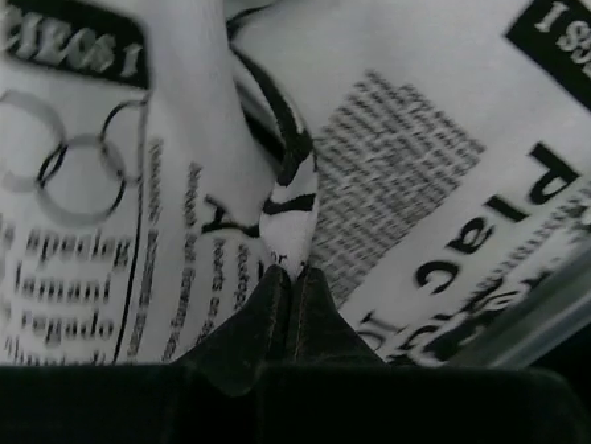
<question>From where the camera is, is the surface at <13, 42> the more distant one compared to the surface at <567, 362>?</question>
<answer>No</answer>
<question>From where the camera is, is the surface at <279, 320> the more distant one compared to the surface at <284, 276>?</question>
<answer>No</answer>
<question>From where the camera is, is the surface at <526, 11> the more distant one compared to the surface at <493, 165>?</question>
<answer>No</answer>
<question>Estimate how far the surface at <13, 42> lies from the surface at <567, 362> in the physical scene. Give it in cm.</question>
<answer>18.8 centimeters</answer>
